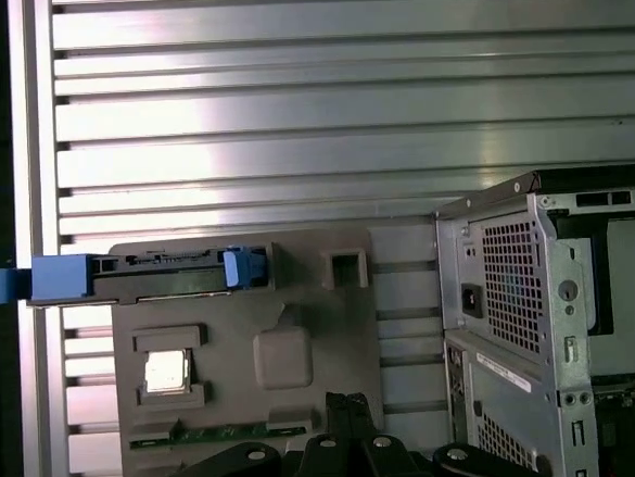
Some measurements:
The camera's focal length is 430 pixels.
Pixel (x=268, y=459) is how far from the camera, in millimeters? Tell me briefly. Roughly 103 mm.
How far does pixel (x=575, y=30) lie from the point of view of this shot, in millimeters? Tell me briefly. 376 mm or so.
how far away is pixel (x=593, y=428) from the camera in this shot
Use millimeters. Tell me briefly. 190 mm, roughly.
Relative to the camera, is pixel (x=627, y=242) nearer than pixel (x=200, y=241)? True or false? true
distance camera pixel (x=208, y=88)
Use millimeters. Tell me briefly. 369 mm from the camera.
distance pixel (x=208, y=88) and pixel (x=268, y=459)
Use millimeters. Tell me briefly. 332 mm or so.
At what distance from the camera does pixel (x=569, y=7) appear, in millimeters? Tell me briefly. It's about 377 mm away.
